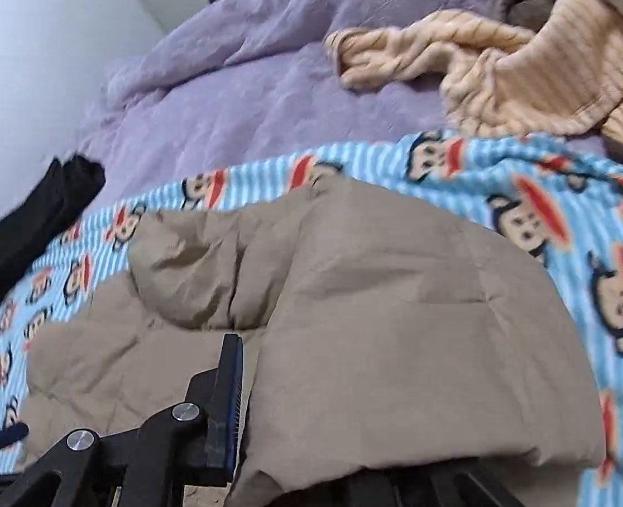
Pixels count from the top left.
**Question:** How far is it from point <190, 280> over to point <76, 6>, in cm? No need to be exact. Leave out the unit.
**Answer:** 248

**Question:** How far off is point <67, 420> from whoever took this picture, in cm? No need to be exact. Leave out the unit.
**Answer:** 25

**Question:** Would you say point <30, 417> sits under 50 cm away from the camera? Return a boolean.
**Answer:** True

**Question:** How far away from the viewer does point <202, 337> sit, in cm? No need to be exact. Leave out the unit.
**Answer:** 27

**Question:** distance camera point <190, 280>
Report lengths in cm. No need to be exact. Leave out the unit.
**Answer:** 29

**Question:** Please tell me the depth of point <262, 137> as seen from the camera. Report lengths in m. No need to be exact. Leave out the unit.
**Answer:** 0.47

